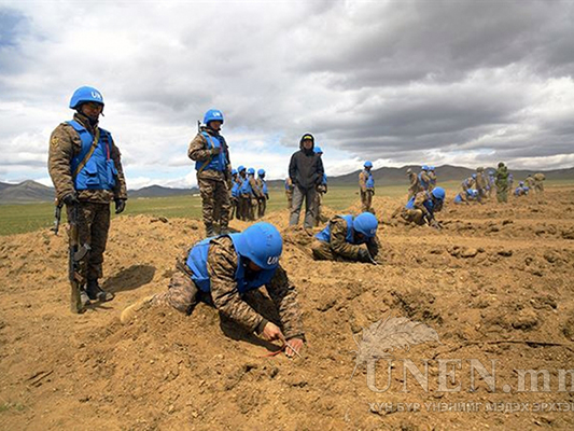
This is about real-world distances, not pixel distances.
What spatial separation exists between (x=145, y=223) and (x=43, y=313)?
524 centimetres

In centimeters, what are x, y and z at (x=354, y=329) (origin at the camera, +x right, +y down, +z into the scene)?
(73, 122, 422)

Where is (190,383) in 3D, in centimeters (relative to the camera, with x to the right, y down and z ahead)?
(-75, 130, 305)

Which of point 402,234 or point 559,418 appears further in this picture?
point 402,234

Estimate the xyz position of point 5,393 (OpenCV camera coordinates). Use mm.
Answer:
(-2263, 1435, 3161)

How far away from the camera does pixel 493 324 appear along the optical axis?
12.6 feet

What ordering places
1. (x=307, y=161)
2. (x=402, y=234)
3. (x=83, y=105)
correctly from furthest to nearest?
(x=402, y=234) → (x=307, y=161) → (x=83, y=105)

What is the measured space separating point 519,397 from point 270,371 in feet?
6.15

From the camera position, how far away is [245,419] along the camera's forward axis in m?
2.69

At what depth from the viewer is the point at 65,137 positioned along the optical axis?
4.84 meters

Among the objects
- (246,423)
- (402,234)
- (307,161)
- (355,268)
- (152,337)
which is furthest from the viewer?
(402,234)

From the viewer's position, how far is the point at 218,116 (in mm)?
7073

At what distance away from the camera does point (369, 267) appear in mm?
6517

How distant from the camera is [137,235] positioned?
901cm

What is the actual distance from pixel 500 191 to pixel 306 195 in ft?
52.8

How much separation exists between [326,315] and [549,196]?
92.5 feet

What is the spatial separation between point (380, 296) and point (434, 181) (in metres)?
15.7

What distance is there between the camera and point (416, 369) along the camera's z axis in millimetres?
3337

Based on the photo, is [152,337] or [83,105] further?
[83,105]

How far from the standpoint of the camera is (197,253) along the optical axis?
4049 millimetres

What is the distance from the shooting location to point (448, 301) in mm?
4424

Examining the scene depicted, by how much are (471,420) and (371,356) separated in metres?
1.07

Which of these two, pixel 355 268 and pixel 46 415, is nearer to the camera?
pixel 46 415
